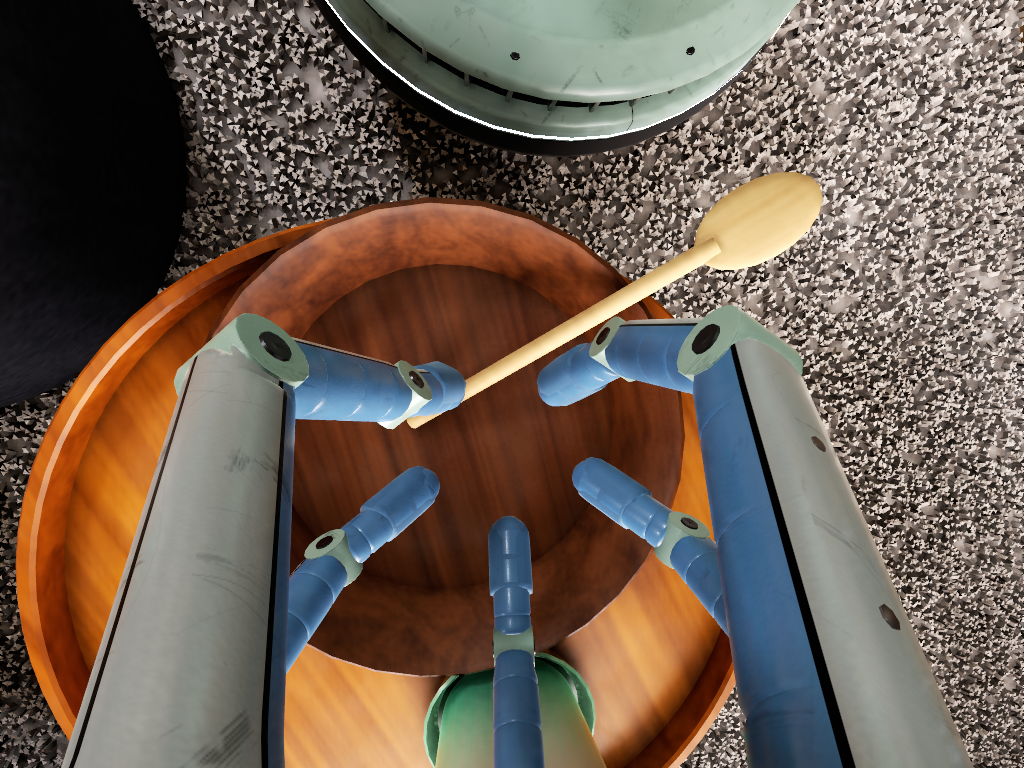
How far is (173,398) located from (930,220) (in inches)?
34.39

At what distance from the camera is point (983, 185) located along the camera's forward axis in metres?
0.654

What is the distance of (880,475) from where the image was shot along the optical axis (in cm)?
71.4

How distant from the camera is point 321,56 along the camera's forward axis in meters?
0.544

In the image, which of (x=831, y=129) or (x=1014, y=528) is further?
(x=1014, y=528)

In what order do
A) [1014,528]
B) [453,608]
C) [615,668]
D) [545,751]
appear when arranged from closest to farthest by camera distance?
1. [545,751]
2. [453,608]
3. [615,668]
4. [1014,528]

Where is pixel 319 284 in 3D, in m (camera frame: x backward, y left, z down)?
(-0.272, 0.105, -0.054)

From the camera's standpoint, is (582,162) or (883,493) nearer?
(582,162)

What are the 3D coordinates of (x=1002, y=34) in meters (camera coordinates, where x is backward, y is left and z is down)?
(-0.627, -0.618, -0.440)

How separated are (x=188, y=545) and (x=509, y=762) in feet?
0.399

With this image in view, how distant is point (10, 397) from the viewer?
0.495 metres

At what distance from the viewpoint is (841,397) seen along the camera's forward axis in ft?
2.236

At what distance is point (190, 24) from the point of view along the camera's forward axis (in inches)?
20.36

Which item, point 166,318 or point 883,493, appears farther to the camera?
point 883,493

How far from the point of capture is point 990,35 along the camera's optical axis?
0.620 meters

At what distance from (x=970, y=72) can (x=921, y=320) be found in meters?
0.313

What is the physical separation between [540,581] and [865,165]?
0.672 m

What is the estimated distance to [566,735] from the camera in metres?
0.282

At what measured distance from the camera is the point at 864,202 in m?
0.647

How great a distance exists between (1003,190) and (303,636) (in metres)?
0.944

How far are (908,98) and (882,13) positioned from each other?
106mm

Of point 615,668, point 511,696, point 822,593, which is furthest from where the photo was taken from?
point 615,668

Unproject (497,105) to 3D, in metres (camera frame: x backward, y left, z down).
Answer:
(-0.379, 0.011, -0.212)
